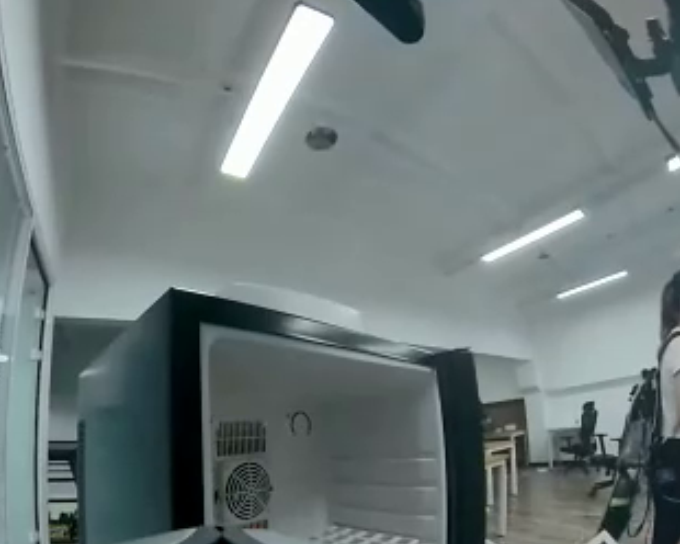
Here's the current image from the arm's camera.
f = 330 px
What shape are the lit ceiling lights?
They are long, narrow rectangles.
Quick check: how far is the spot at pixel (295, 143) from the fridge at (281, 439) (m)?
2.78
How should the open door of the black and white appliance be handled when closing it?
Push it gently until it shuts
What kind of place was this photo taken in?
It was taken indoors, in a room that looks like an office or workspace with white walls.
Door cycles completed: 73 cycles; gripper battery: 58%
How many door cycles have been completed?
73 cycles
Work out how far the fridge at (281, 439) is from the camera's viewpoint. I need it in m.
0.47
